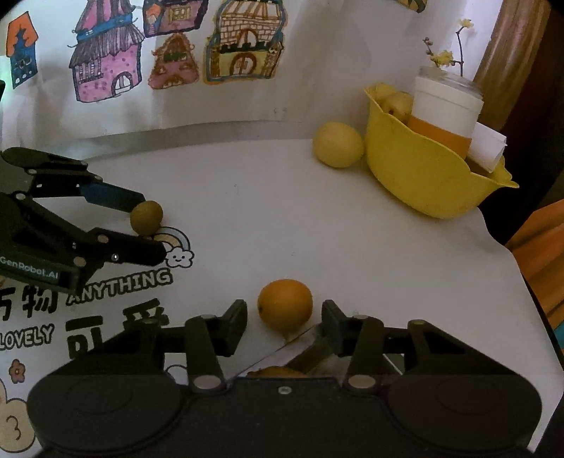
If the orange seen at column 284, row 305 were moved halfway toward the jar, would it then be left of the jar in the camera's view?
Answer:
Yes.
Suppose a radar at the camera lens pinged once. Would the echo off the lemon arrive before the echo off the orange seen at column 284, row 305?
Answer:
No.
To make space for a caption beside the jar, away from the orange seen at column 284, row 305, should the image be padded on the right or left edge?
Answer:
Right.
